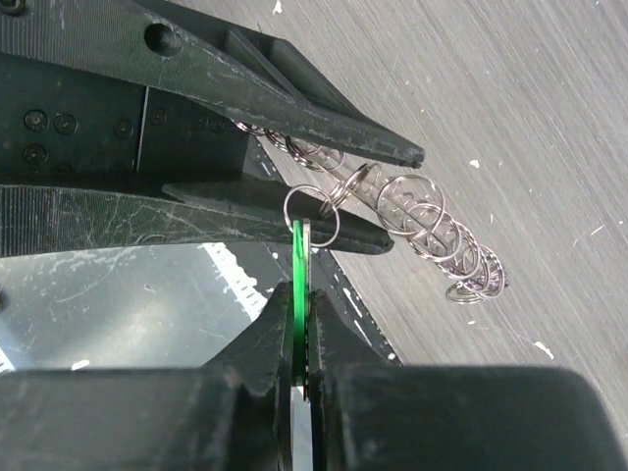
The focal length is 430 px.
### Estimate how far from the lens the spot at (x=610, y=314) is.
484 millimetres

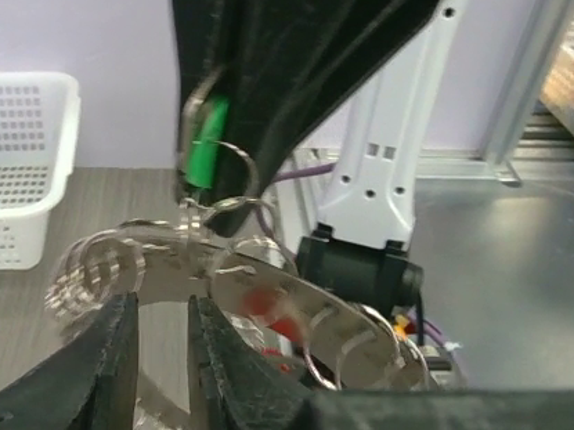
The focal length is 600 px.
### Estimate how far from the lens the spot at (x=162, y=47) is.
671 millimetres

